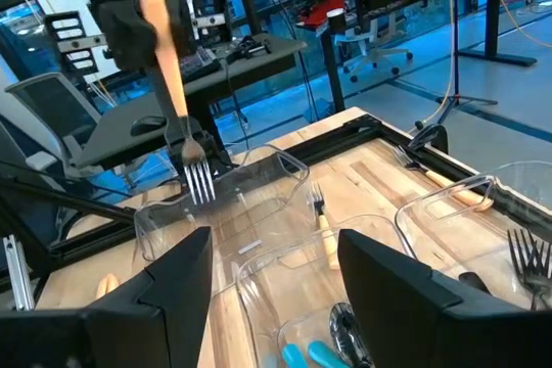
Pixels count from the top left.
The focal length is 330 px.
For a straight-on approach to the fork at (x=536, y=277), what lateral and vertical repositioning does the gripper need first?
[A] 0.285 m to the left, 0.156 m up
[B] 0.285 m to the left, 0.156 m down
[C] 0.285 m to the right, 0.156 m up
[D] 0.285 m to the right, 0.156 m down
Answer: [D]
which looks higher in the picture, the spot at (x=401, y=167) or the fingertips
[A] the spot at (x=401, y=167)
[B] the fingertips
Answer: [A]
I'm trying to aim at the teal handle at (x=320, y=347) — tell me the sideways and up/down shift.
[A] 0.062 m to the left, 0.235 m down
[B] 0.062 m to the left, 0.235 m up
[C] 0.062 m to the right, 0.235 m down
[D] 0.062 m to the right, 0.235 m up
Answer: [C]
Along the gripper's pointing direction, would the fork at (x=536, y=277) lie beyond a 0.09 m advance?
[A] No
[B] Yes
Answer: [B]
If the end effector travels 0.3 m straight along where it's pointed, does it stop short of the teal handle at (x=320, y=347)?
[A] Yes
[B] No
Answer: [B]
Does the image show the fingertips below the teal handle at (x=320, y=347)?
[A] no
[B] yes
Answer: [A]
